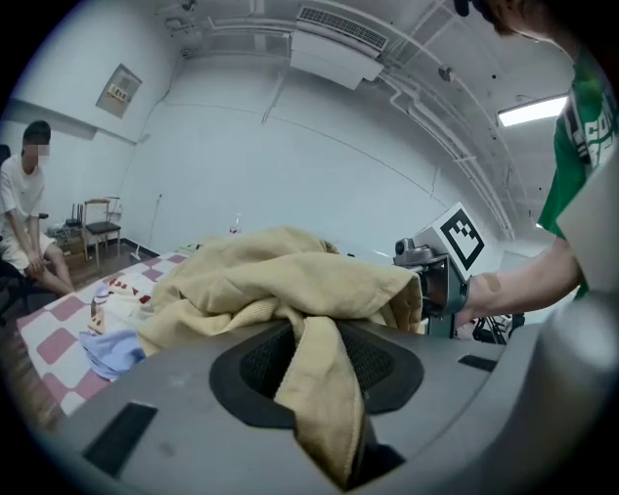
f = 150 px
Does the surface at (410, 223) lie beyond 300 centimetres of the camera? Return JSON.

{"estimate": false}

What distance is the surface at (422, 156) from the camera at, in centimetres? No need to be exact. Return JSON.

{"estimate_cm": 172}

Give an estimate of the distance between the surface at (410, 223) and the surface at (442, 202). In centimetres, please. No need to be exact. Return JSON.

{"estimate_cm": 87}

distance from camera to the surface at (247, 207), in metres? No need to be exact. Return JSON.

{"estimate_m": 1.57}

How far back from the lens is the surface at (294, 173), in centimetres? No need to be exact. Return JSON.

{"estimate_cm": 156}

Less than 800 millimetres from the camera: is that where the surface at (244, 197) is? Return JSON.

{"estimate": false}

